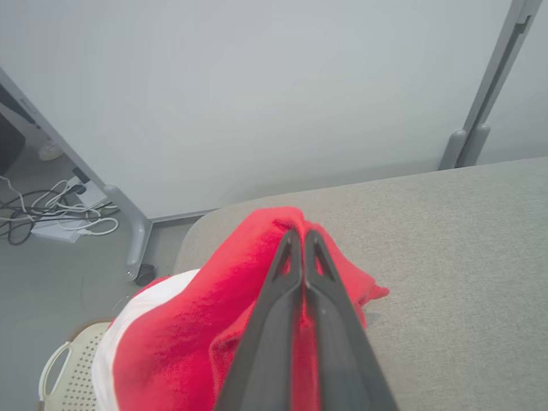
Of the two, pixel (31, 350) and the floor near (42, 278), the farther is the floor near (42, 278).
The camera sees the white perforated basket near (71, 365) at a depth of 61.5 cm.
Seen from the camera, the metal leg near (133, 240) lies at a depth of 86.2 cm.
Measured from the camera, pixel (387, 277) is 34.9 cm away.
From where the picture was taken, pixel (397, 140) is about 69.6 cm away.
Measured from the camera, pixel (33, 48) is 51.6 cm away.
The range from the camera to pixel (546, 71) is 56.3 cm.
